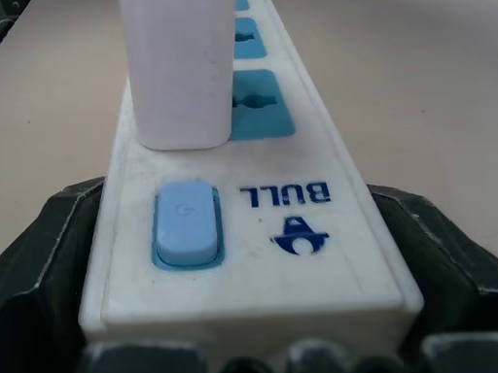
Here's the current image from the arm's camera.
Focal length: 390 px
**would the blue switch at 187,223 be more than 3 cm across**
no

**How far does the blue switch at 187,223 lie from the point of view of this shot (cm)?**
6.8

